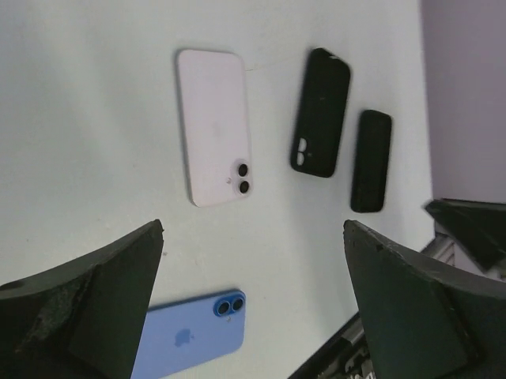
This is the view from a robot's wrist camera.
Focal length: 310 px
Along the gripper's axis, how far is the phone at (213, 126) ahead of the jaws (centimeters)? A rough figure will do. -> 16 cm
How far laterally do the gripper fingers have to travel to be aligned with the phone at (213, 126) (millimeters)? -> 39 mm to the left
